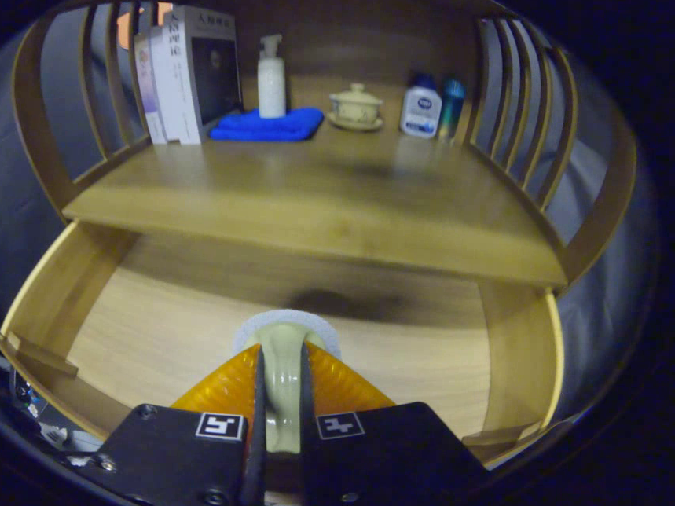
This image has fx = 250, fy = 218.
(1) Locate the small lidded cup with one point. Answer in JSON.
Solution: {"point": [356, 107]}
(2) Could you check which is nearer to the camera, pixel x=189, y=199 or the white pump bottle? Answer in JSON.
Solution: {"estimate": "pixel x=189, y=199"}
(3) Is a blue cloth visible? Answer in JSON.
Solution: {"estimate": true}
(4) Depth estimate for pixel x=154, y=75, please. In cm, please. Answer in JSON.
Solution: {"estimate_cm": 17.9}
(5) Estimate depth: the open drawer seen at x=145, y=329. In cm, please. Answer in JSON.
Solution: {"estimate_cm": 20.5}
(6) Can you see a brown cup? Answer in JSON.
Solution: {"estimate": false}
